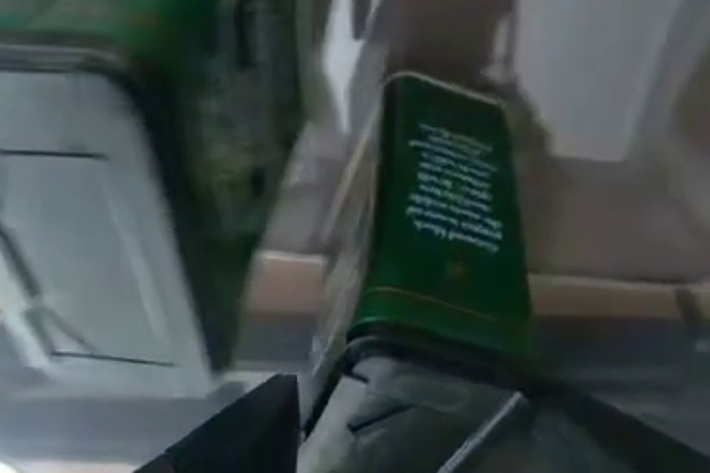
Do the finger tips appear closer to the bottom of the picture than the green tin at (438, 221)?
Yes
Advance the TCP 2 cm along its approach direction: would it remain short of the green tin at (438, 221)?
No
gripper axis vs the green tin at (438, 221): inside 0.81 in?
No
